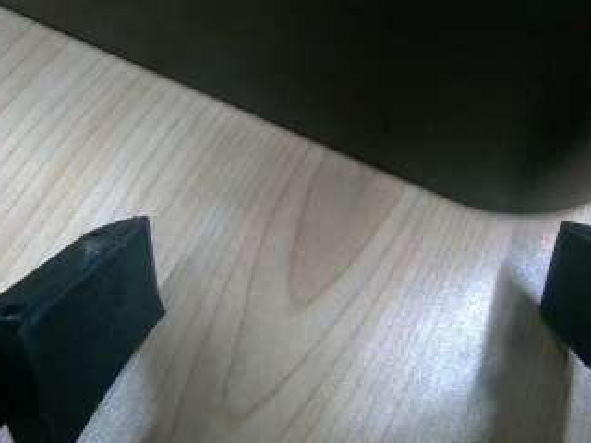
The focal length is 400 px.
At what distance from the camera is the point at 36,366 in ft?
0.183

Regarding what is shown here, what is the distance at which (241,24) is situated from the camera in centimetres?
9.1

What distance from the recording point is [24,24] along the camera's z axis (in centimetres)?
14.0

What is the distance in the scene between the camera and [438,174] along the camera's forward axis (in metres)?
0.099

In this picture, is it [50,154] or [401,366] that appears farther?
[50,154]

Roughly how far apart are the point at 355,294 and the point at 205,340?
37 millimetres

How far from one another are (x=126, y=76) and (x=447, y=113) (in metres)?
0.100

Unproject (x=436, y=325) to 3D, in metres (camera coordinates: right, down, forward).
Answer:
(0.033, 0.025, 0.093)

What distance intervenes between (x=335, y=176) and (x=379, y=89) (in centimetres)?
3.0

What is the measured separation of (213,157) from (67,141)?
0.142 feet

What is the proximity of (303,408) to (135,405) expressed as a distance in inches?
1.44

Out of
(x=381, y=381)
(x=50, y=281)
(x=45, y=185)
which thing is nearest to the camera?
(x=50, y=281)

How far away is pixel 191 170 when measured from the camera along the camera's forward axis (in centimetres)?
11.3

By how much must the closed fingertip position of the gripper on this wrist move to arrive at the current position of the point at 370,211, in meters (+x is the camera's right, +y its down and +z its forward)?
(0.006, -0.010, -0.007)

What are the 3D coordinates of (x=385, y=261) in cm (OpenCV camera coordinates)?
(2.3, 1.0, 10.0)

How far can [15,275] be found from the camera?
0.333 feet

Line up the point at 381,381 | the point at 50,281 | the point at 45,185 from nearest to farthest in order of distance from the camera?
the point at 50,281, the point at 381,381, the point at 45,185

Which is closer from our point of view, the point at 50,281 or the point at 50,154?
the point at 50,281

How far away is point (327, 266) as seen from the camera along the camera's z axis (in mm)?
100

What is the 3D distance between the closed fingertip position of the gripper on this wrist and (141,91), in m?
0.079

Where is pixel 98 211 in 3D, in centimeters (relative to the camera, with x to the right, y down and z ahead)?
(-5.2, -0.3, 10.9)

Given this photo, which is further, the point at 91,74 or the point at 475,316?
the point at 91,74

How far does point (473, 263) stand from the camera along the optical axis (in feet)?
0.326

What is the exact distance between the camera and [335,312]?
9.5 centimetres

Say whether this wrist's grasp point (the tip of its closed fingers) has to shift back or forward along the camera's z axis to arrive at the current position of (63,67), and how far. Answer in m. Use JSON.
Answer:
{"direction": "forward", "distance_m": 0.018}

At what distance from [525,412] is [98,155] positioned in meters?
0.126

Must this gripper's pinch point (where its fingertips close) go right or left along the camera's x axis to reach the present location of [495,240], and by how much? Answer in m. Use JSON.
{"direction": "right", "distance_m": 0.038}
